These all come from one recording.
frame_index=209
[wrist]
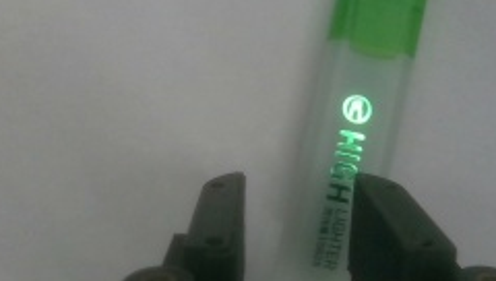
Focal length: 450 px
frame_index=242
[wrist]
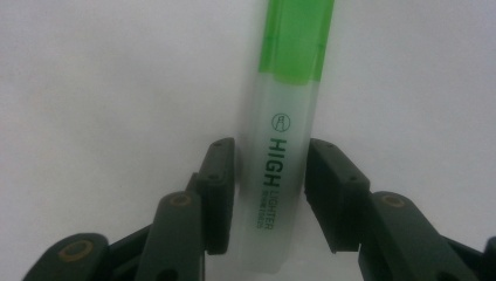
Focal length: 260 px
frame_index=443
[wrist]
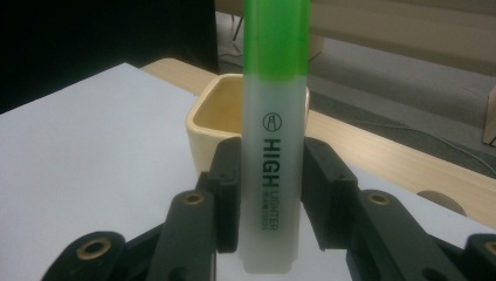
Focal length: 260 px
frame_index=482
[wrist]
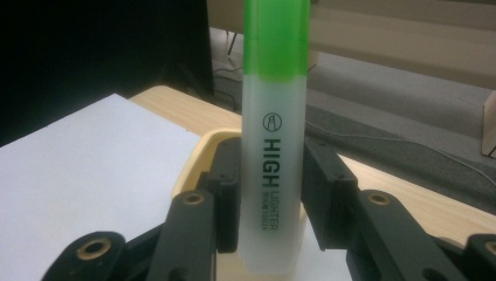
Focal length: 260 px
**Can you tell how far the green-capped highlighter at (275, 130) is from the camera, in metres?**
0.088 m.

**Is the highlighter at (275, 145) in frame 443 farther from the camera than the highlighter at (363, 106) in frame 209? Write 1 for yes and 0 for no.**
0

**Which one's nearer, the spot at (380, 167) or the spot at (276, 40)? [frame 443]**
The spot at (276, 40).

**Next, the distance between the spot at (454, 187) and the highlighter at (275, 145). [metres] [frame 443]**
0.320 m.

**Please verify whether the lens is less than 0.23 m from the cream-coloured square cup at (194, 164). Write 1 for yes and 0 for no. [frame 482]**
1

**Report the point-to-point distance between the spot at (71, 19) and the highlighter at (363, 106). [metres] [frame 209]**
0.095 m.

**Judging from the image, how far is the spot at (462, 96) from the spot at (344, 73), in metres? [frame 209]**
0.040 m.

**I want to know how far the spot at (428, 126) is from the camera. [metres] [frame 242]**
0.121 m.

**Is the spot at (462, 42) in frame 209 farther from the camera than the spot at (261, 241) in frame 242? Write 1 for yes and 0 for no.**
1

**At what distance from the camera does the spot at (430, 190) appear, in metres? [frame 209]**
0.141 m.

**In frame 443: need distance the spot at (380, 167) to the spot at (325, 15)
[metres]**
1.362 m.

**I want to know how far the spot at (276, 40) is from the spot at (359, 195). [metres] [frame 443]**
0.054 m.

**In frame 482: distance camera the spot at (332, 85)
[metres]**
1.890 m.

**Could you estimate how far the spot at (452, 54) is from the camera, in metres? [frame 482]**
1.193 m.

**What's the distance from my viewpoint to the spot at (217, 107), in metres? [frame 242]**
0.119 m.

